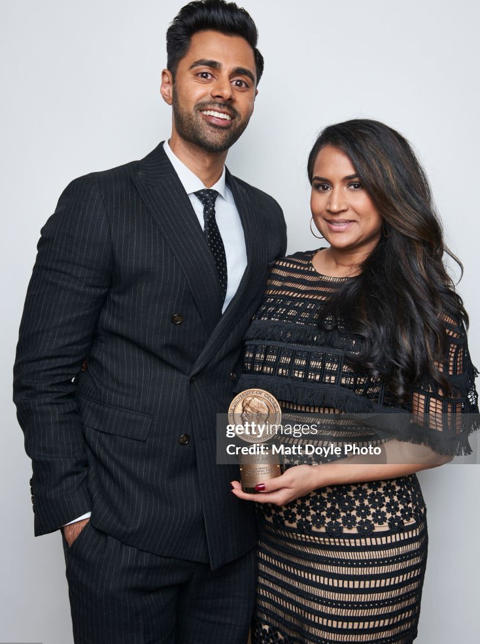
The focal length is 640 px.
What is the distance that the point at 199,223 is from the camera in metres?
2.12

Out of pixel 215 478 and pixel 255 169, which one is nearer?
pixel 215 478

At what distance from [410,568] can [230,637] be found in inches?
26.4

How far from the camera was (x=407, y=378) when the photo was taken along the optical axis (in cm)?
215

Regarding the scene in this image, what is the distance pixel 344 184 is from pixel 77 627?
1.78 meters

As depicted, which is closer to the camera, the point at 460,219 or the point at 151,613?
the point at 151,613

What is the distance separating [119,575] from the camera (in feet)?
6.54

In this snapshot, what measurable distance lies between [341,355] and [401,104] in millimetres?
1546

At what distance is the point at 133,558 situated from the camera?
6.58 ft

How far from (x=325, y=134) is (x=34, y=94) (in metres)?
1.52

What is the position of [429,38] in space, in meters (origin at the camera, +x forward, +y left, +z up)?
(3.08, -0.90, 1.35)

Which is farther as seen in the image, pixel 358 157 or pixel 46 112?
pixel 46 112

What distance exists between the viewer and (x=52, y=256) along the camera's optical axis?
6.63 ft

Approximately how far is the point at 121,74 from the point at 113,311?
1560 mm

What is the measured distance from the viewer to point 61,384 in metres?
2.10

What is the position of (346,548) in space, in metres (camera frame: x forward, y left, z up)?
(2.10, -0.35, -0.74)

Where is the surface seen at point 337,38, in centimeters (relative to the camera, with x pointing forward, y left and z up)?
(314, -47, 137)

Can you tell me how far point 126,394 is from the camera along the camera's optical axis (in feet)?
6.77

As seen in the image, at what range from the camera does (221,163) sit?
2.38 m

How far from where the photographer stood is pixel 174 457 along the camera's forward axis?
6.79ft

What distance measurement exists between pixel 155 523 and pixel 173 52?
1.68m
